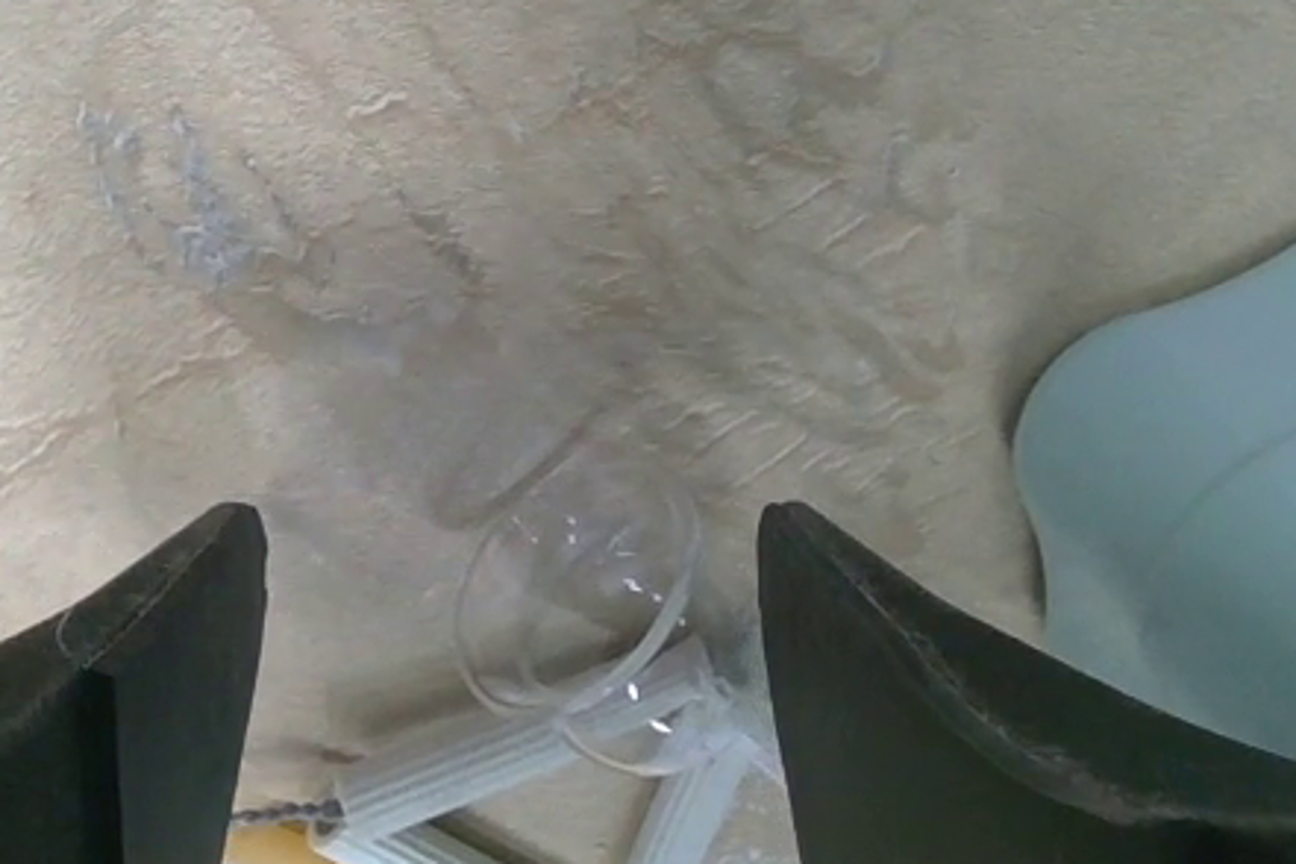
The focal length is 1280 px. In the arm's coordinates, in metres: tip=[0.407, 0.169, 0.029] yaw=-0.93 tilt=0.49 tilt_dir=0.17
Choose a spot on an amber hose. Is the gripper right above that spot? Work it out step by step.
Amber hose: pixel (268, 850)
Where the gripper would land: (481, 458)
Gap right in the picture ≈ -0.032 m
Gap up in the picture ≈ -0.062 m
Picture right, in the arm's axes = (cos(yaw), sin(yaw)) = (cos(-0.93), sin(-0.93)) = (0.598, -0.802)
Picture up, in the arm's axes = (-sin(yaw), cos(yaw)) = (0.802, 0.598)
Move = gap right × picture right + gap up × picture up = -0.032 × (0.598, -0.802) + (-0.062) × (0.802, 0.598) = (-0.069, -0.011) m
New position = tip + move = (0.407, 0.169) + (-0.069, -0.011) = (0.338, 0.158) m
Distance to move = √((-0.069)² + (-0.011)²) = 0.070 m
Lined up (within 0.02 m)? 0.070 ≥ 0.02, so no
